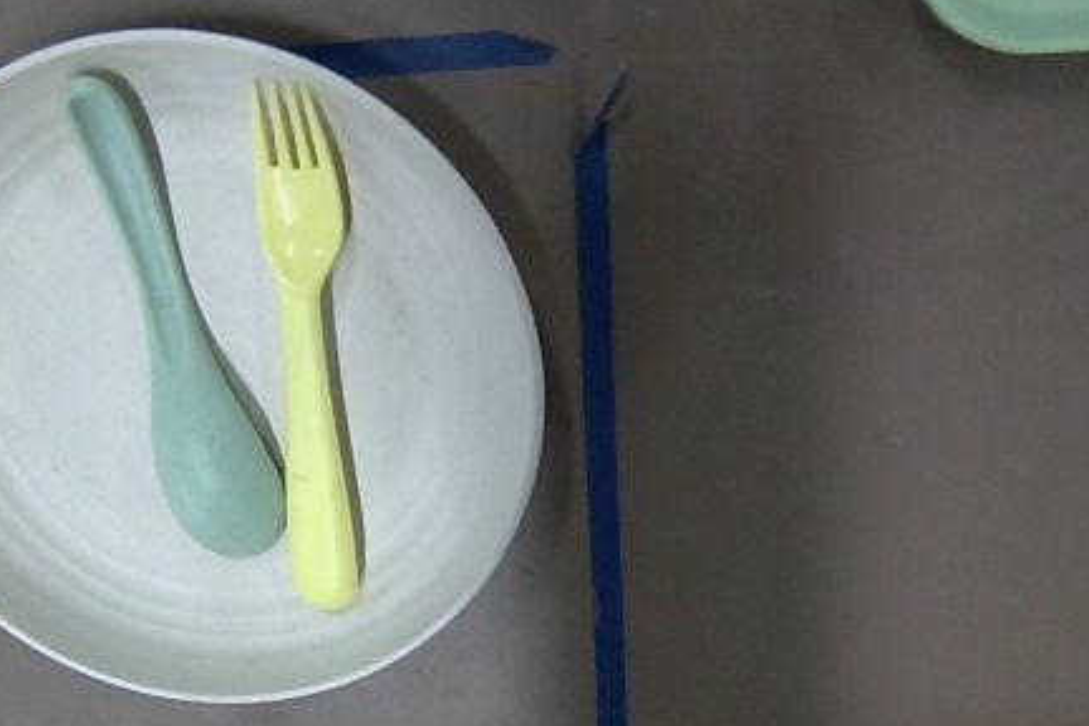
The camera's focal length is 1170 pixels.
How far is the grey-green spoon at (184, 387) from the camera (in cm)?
33.1
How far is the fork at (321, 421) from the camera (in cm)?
34.2
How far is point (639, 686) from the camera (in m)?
0.38
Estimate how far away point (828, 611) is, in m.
0.37
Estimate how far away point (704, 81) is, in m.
0.32
